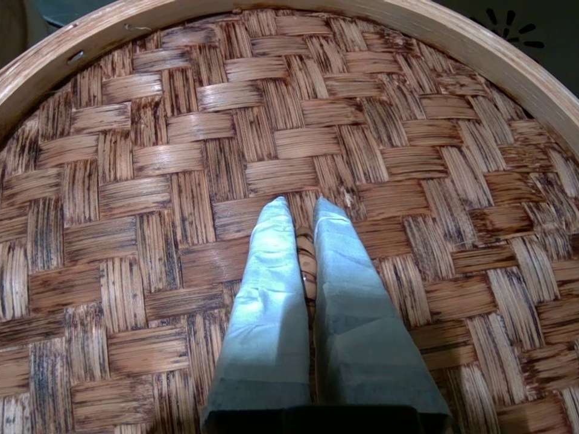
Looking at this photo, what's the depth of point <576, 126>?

15.7 centimeters.

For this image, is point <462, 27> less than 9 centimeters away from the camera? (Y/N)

N.

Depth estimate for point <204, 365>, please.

12.3 centimeters.

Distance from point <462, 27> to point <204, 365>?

16.9 centimeters.

